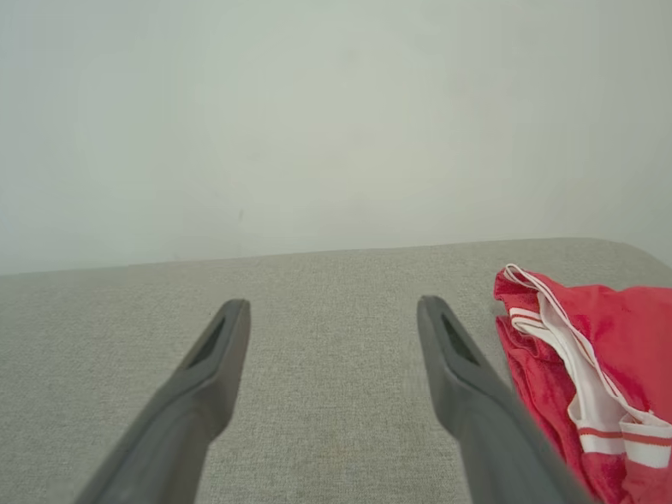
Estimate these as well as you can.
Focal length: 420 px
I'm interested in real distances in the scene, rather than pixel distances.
I'd like to know the distance between the spot at pixel (278, 190) and the spot at pixel (447, 261). Answer in a sentence.
The distance is about 31.6 centimeters.
The spot at pixel (252, 69) to the spot at pixel (645, 421), how far? Tell me briefly.
approx 58.6 centimeters
How far back from the lens is the spot at pixel (5, 35)? Answer in a sentence.
It's roughly 59.5 centimeters from the lens.
Depth reading at the spot at pixel (447, 261)? Answer in a sentence.
I'd estimate 43.9 centimeters.
Tell me if the spot at pixel (362, 323) is farther away than the spot at pixel (444, 55). Reply YES or NO.
NO
Say the depth of the spot at pixel (645, 421). Tell me briefly.
Roughly 17.6 centimeters from the viewpoint.
Range to the spot at pixel (252, 69)? Tell me briefly.
Roughly 59.8 centimeters.
